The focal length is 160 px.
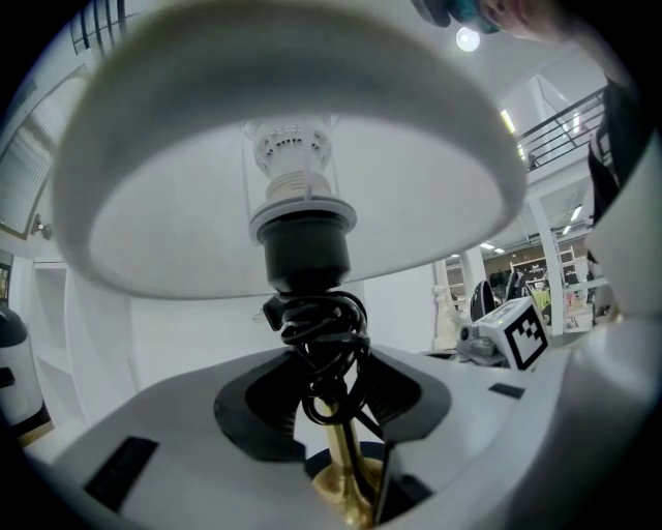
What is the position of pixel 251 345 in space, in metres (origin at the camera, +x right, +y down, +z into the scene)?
(-0.250, 0.252, 0.435)

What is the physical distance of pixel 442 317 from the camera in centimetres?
76.4

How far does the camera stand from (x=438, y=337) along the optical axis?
739 millimetres

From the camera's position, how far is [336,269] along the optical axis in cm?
8.4

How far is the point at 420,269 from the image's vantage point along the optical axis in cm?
81.2

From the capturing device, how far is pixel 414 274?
2.562ft

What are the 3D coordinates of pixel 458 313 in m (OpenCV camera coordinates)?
(0.800, 0.295, 0.793)

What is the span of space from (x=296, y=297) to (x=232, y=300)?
1.531 ft

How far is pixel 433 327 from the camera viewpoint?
2.515 ft

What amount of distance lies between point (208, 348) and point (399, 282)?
32.23 inches

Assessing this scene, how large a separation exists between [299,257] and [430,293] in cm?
95.7

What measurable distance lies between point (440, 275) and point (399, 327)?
0.42 m

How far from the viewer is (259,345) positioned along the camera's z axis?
0.44 metres

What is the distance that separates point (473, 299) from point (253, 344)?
1115mm

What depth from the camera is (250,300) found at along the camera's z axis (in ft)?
1.52

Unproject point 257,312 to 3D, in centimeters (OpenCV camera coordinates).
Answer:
(-23.6, 14.8, 46.4)

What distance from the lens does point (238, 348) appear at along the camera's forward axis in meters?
0.42
